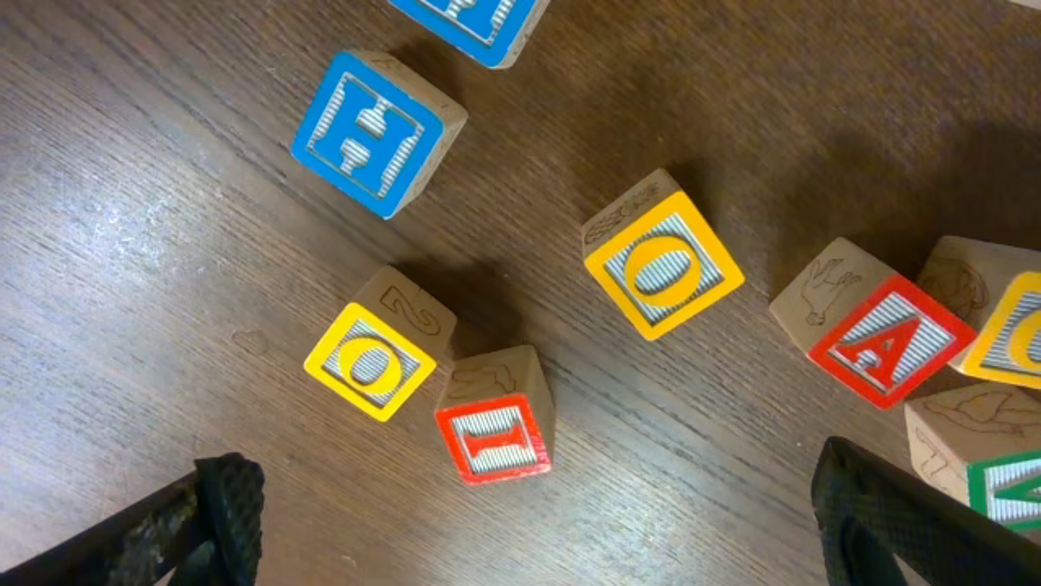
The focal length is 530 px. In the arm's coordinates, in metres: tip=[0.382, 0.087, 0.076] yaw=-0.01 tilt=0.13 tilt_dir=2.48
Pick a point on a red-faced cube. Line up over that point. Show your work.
Red-faced cube: pixel (496, 412)
Going straight down, the gripper lands at: (545, 303)
Error right in the image ≈ -0.012 m
Error up in the image ≈ -0.023 m
Image right, in the arm's axes = (cos(yaw), sin(yaw)) = (cos(-0.01), sin(-0.01)) = (1.000, -0.010)
Image up, in the arm's axes = (-sin(yaw), cos(yaw)) = (0.010, 1.000)
Move = error right × image right + error up × image up = -0.012 × (1.000, -0.010) + (-0.023) × (0.010, 1.000) = (-0.012, -0.023) m
New position = tip + move = (0.382, 0.087) + (-0.012, -0.023) = (0.370, 0.064) m
Distance to move = √((-0.012)² + (-0.023)²) = 0.026 m
Already lined up (within 0.02 m)? 0.026 ≥ 0.02, so no
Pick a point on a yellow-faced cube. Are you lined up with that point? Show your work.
Yellow-faced cube: pixel (659, 262)
Going straight down, the gripper lands at: (545, 303)
Error right in the image ≈ 0.030 m
Error up in the image ≈ 0.025 m
Image right, in the arm's axes = (cos(yaw), sin(yaw)) = (cos(-0.01), sin(-0.01)) = (1.000, -0.010)
Image up, in the arm's axes = (-sin(yaw), cos(yaw)) = (0.010, 1.000)
Move = error right × image right + error up × image up = 0.030 × (1.000, -0.010) + 0.025 × (0.010, 1.000) = (0.030, 0.025) m
New position = tip + move = (0.382, 0.087) + (0.030, 0.025) = (0.412, 0.112) m
Distance to move = √(0.030² + 0.025²) = 0.039 m
Lined up (within 0.02 m)? 0.039 ≥ 0.02, so no
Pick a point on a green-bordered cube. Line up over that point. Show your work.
Green-bordered cube: pixel (1002, 477)
Going straight down, the gripper lands at: (545, 303)
Error right in the image ≈ 0.131 m
Error up in the image ≈ -0.035 m
Image right, in the arm's axes = (cos(yaw), sin(yaw)) = (cos(-0.01), sin(-0.01)) = (1.000, -0.010)
Image up, in the arm's axes = (-sin(yaw), cos(yaw)) = (0.010, 1.000)
Move = error right × image right + error up × image up = 0.131 × (1.000, -0.010) + (-0.035) × (0.010, 1.000) = (0.131, -0.036) m
New position = tip + move = (0.382, 0.087) + (0.131, -0.036) = (0.513, 0.051) m
Distance to move = √(0.131² + (-0.036)²) = 0.136 m
Already lined up (within 0.02 m)? 0.136 ≥ 0.02, so no
